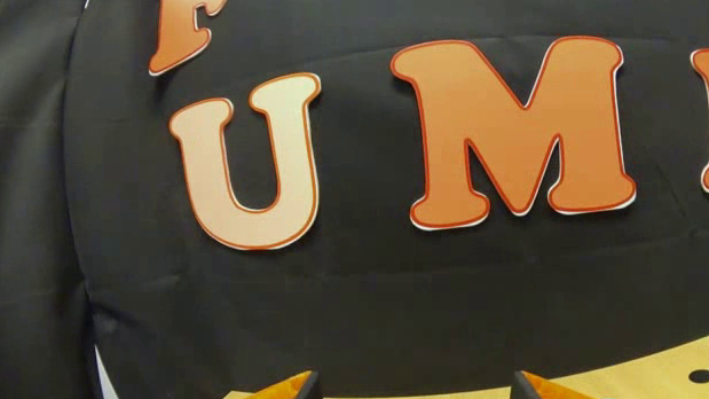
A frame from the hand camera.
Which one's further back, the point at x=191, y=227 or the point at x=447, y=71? the point at x=191, y=227
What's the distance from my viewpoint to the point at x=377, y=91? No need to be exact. 57 centimetres
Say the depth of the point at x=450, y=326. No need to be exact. 57 centimetres
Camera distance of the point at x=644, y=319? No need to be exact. 46 centimetres
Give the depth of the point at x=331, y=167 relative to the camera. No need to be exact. 60 centimetres
